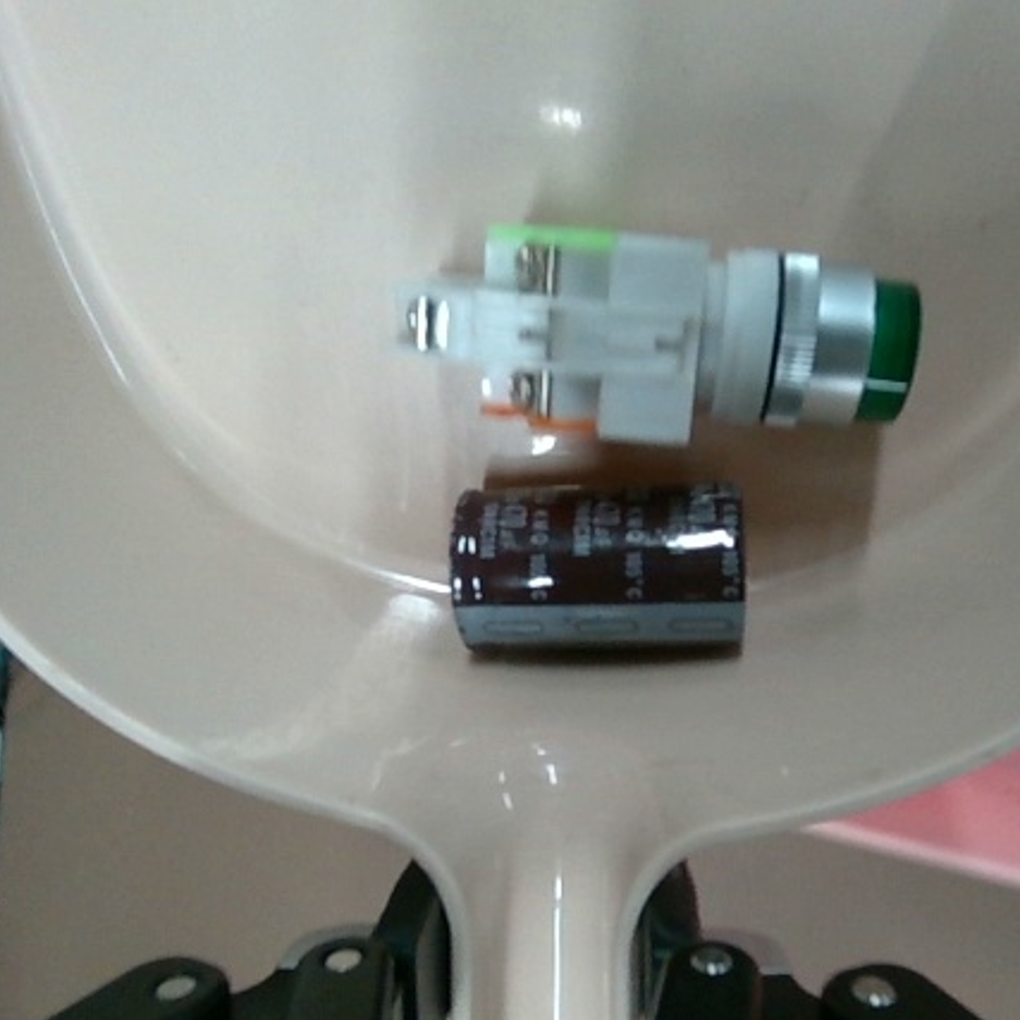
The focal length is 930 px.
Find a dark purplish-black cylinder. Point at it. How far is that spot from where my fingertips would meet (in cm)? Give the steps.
Where the fingertips would meet: at (548, 924), depth ≈ 16.4 cm
Dark purplish-black cylinder: at (600, 572), depth ≈ 17.2 cm
Forward = object depth - fingertip depth = 17.2 - 16.4 = 0.8 cm
Right of the fingertips ≈ 0.9 cm
Down from the fingertips ≈ -6.3 cm
Total distance = √(forward² + right² + down²) = √(0.8² + 0.9² + (-6.3)²) = 6.4 cm
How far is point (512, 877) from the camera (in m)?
0.137
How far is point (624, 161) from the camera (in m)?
0.171
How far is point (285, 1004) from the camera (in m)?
0.107
